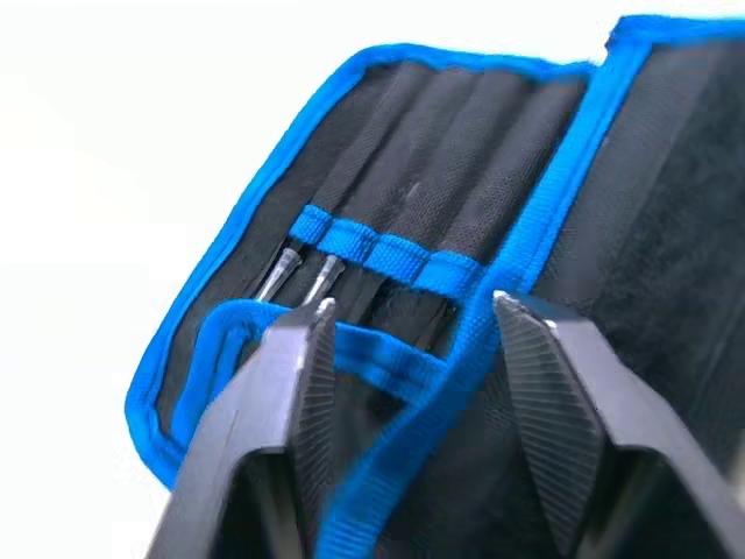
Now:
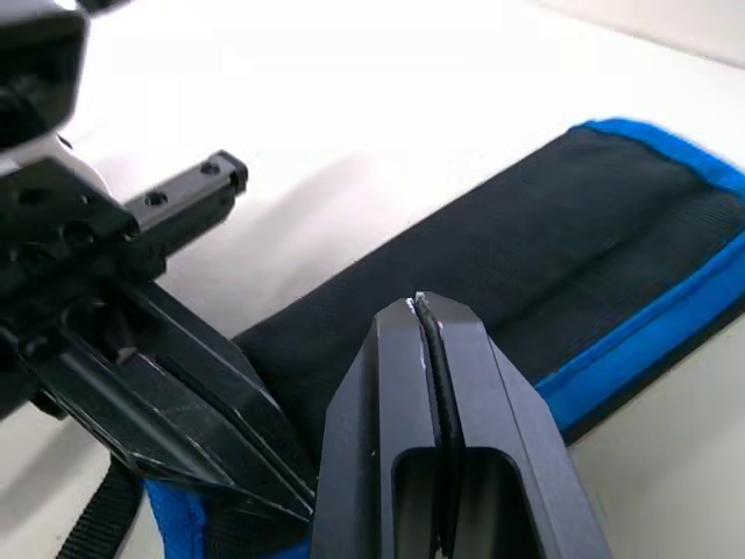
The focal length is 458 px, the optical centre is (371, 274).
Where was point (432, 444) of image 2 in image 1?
on the gripper
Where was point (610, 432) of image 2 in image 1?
out of view
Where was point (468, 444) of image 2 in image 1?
on the gripper
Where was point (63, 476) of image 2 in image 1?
out of view
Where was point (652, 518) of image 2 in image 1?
out of view
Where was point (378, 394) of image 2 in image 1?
on the gripper
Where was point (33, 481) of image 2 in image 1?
out of view
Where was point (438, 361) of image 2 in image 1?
on the gripper
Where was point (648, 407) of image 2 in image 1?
out of view
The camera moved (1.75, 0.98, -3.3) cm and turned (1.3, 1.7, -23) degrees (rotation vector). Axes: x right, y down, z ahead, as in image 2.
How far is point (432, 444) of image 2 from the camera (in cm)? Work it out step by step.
Same point in image 1: it moves with the camera, so can't triangulate
Depth ≈ 5.8 cm
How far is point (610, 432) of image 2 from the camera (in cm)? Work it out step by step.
Same point in image 1: out of view, so can't triangulate
Depth ≈ 10.7 cm
